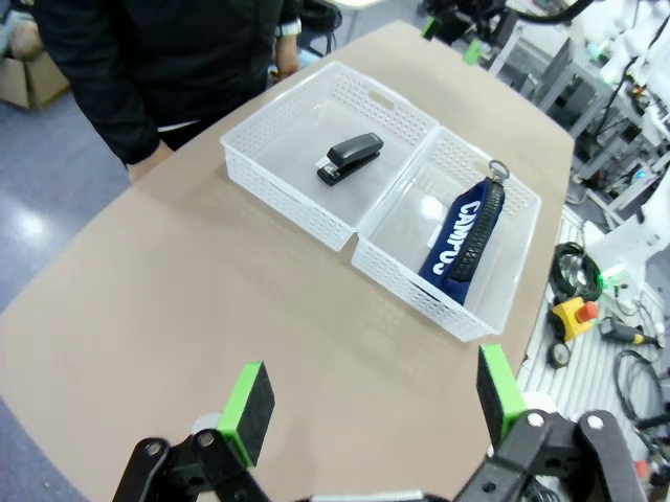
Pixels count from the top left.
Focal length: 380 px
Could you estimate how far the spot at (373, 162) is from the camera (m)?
I'd say 0.605 m.

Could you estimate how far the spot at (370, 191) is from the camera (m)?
I'd say 0.574 m.

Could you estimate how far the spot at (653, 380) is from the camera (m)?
I'd say 0.724 m.

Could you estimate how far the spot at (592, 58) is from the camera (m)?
I'd say 1.748 m.

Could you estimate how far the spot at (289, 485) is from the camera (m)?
I'd say 0.356 m.

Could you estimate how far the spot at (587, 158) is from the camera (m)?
I'd say 2.111 m.

